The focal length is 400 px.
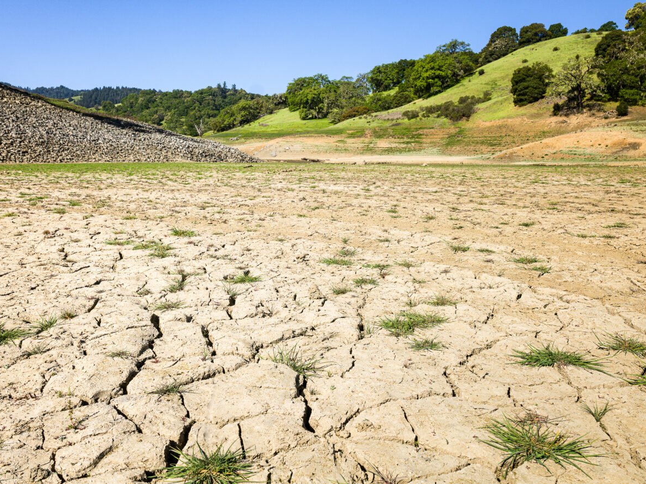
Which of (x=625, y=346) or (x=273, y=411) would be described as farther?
(x=625, y=346)

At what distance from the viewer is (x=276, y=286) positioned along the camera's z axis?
432cm

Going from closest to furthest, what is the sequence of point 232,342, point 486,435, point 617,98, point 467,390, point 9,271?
point 486,435 < point 467,390 < point 232,342 < point 9,271 < point 617,98

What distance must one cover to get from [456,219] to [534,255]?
2.52 metres

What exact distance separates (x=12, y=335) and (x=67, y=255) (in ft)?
7.62

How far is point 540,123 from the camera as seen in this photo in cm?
4206

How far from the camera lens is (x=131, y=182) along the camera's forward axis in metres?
13.2

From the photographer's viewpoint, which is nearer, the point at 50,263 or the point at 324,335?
the point at 324,335

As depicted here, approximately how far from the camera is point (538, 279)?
4.68 meters

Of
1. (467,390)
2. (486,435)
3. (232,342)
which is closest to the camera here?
(486,435)

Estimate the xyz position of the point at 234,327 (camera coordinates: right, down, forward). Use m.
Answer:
(-0.76, 0.74, 3.37)

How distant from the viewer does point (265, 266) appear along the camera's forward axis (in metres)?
4.96

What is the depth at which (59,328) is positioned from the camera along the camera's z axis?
10.4ft

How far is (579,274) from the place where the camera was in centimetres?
488

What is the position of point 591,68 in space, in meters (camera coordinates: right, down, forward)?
(29.17, -18.93, 44.76)

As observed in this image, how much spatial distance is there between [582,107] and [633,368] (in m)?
48.9

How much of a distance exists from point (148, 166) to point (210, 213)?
48.1 feet

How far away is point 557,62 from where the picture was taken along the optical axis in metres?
59.5

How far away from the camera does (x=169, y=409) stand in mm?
2297

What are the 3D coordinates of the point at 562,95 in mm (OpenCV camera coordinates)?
(25992, -15989, 44610)

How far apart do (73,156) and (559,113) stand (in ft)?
148

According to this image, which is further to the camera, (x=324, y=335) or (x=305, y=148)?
(x=305, y=148)

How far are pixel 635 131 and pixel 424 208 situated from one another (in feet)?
96.1
